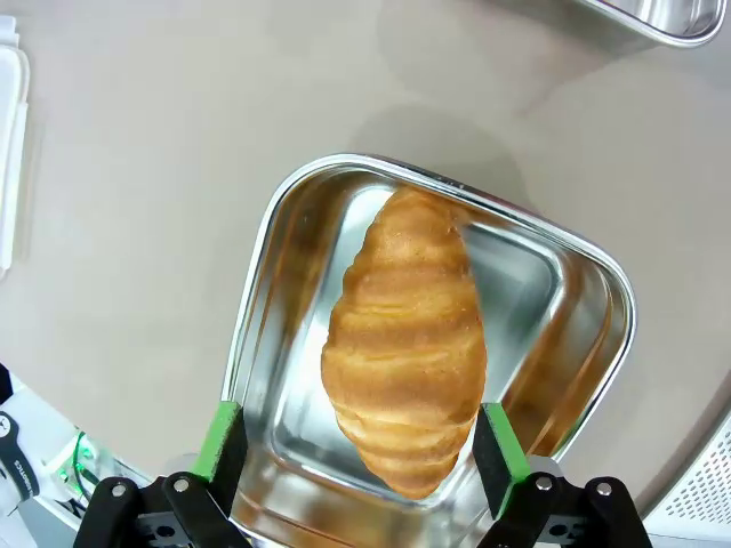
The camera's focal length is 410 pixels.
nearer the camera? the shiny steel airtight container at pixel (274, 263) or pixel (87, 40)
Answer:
The nearer one is the shiny steel airtight container at pixel (274, 263).
